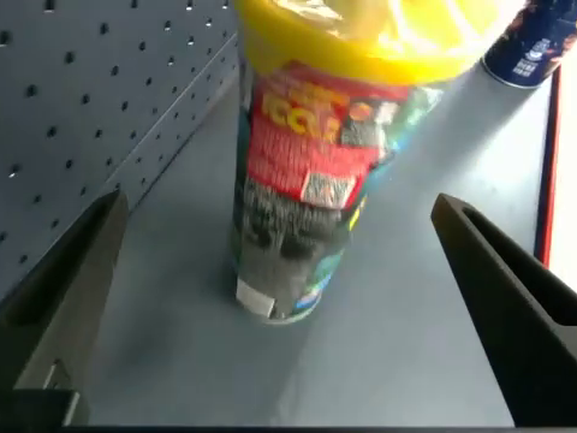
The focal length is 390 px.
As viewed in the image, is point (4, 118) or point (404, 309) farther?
point (404, 309)

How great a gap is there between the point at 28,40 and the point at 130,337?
0.17 m

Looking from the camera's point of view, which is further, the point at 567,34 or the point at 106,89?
the point at 567,34

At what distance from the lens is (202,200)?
0.30 meters

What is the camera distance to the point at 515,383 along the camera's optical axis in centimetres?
9.1

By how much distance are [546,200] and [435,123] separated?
11.3 cm

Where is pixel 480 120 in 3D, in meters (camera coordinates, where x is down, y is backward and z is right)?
(-0.091, -0.397, 0.183)

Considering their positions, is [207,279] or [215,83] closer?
[207,279]

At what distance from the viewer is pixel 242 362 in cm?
24.4

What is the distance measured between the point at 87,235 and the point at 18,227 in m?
0.13

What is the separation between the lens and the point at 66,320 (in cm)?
8.0

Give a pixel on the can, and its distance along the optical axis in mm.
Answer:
(303,181), 136 mm

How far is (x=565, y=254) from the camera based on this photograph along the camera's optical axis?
0.33 meters

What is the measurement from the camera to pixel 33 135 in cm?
17.9

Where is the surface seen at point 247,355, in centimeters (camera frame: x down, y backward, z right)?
(8.8, -24.7, -2.7)

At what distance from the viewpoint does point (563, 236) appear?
1.115 feet

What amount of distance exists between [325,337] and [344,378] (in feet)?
0.09

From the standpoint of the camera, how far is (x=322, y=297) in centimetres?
27.5
